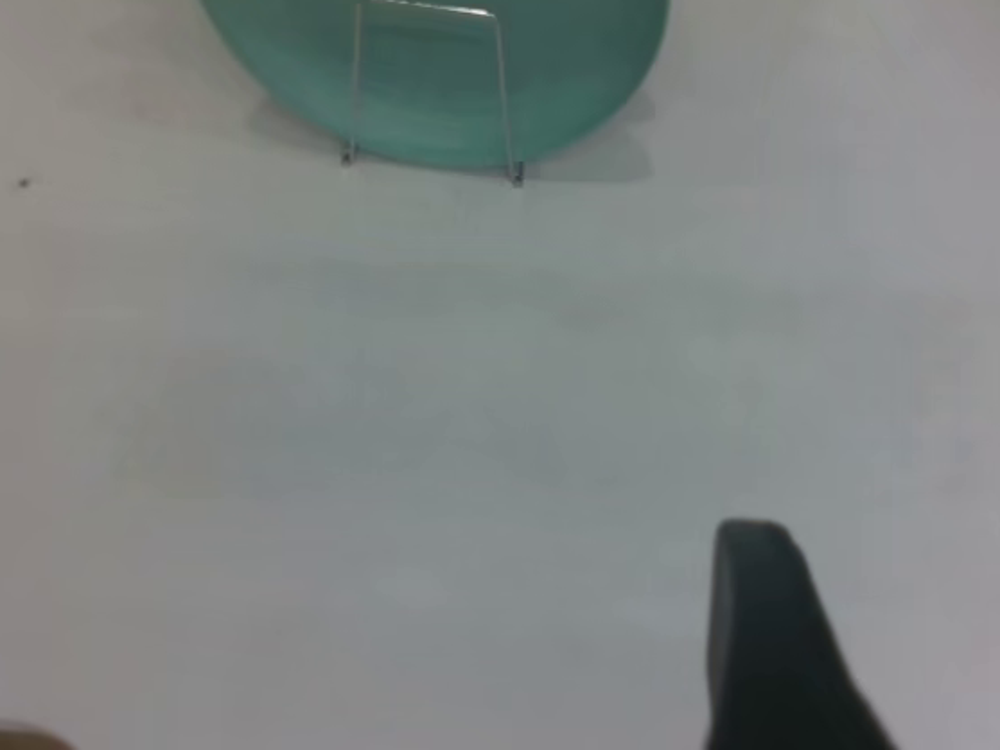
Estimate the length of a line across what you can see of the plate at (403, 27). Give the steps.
True span ≈ 20.5 cm
Edges: (218, 27), (663, 27)
Span in the image = 663 − 218 = 445 px
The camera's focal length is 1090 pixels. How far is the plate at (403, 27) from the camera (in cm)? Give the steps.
Distance from the camera = focal length × true span ÷ span in the image = 1090 × 20.5 ÷ 445 = 50.2 cm
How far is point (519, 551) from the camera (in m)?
0.438
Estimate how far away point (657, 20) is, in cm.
49.7
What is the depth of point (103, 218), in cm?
51.2
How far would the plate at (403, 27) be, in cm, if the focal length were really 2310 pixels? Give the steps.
Distance from the camera = focal length × true span ÷ span in the image = 2310 × 20.5 ÷ 445 = 106.4 cm
